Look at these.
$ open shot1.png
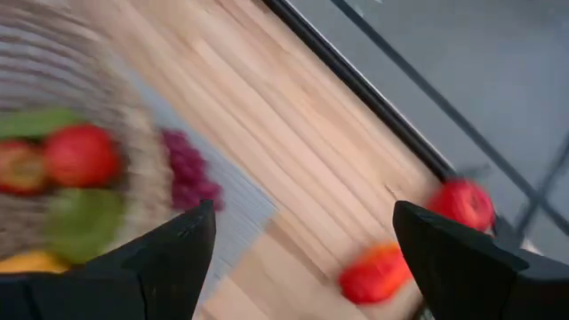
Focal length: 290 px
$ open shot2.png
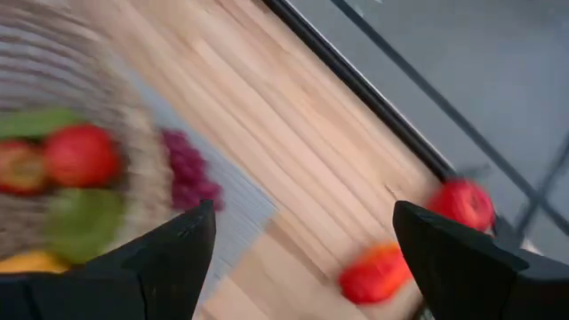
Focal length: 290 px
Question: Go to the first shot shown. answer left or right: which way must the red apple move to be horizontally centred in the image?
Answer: Right.

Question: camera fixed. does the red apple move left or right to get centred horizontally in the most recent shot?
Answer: Right.

